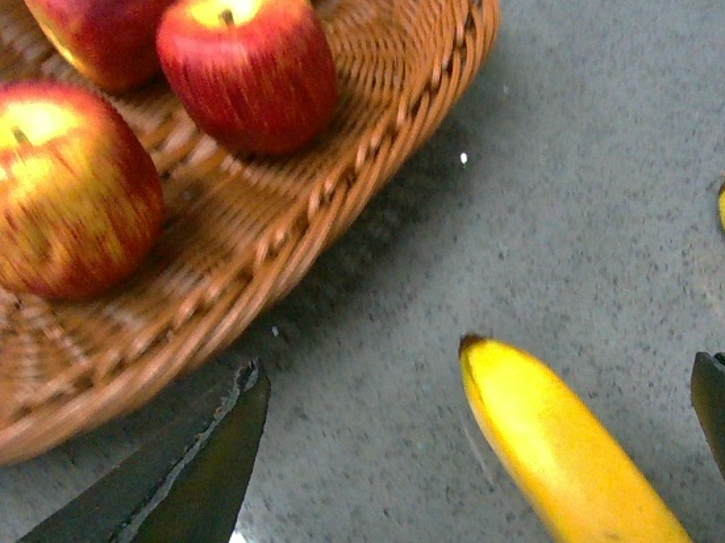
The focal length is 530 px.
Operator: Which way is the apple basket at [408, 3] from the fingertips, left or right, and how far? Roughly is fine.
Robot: 16 mm left
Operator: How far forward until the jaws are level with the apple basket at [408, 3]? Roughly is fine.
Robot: 227 mm
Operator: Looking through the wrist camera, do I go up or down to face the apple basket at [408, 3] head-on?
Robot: up
